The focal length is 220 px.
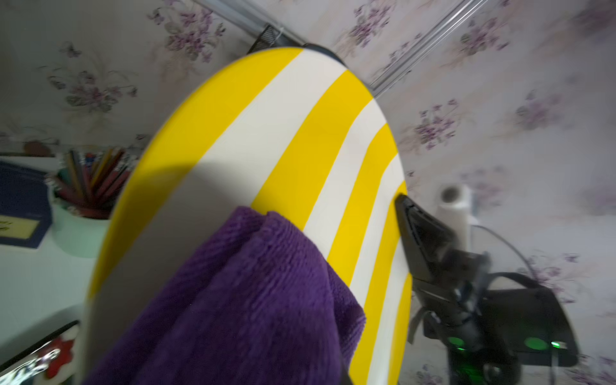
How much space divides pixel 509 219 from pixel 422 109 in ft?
1.222

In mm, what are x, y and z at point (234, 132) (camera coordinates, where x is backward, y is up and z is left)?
(-92, 23, 30)

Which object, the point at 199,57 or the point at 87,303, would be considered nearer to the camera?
the point at 87,303

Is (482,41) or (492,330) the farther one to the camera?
(482,41)

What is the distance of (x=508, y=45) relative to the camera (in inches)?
21.67

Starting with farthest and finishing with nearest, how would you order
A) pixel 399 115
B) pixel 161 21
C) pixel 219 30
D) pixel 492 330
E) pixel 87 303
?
pixel 399 115
pixel 219 30
pixel 161 21
pixel 492 330
pixel 87 303

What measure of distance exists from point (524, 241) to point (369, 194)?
2.114 ft

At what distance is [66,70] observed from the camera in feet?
1.113

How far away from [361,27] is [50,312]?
77.8 centimetres

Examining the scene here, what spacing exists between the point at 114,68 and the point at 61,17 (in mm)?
83

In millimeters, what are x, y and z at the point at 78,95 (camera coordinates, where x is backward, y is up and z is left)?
(-375, 155, 394)

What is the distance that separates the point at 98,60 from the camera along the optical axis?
34.8 centimetres

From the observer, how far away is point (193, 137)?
0.244 ft

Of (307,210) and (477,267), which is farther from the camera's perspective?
(477,267)

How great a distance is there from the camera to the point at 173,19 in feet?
1.138

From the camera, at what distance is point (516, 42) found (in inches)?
21.28

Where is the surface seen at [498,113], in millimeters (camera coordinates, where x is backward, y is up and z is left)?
(-572, 190, -514)

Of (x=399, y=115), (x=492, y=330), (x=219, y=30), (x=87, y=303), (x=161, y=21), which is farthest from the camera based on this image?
(x=399, y=115)

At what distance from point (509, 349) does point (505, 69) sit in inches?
25.06

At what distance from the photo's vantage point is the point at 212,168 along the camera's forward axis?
0.083 m

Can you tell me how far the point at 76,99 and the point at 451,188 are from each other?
2.040ft

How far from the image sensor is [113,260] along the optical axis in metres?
0.062

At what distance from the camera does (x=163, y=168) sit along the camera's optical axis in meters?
0.068
